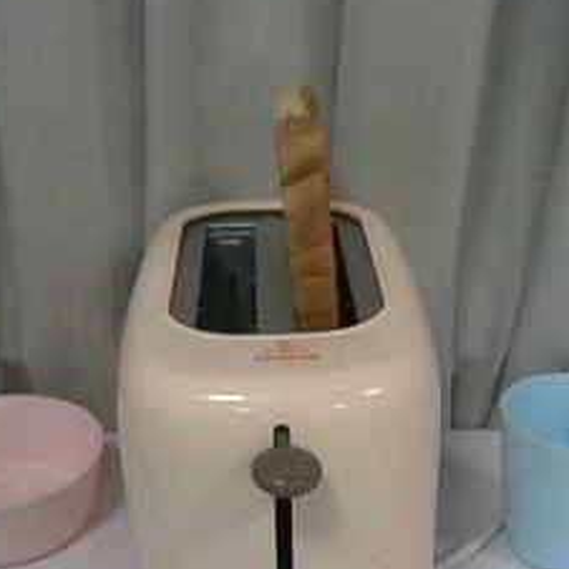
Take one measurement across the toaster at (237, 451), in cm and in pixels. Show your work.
Real size ≈ 12.3 cm
Edge pixels: (122, 451), (436, 451)
Size in pixels = 436 - 122 = 314 px
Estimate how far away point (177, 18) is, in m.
0.496
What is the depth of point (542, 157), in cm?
54.0
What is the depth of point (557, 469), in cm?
48.1
